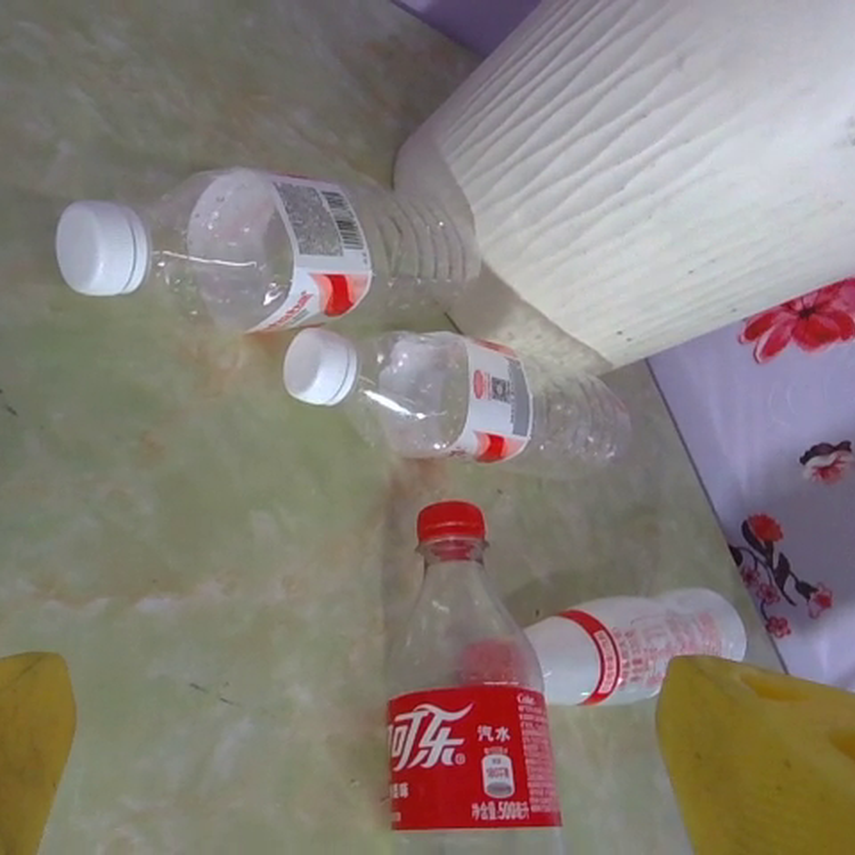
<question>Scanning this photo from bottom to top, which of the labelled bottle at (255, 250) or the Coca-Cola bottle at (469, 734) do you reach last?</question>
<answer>The labelled bottle.</answer>
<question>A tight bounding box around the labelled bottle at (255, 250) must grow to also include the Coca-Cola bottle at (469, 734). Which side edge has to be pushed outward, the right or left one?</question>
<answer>Right.</answer>
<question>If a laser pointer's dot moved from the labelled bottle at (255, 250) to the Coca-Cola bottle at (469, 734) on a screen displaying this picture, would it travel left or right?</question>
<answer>Right.</answer>
